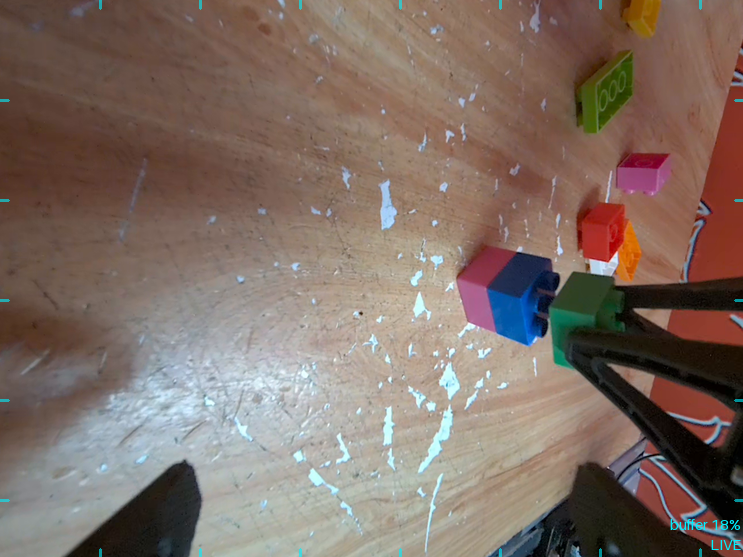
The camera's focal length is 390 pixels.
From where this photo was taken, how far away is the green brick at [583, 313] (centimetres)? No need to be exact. About 17 centimetres
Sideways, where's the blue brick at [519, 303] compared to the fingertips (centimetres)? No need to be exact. Right by 7 centimetres
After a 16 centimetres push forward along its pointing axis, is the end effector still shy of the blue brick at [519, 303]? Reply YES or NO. NO
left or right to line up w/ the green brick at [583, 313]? Right
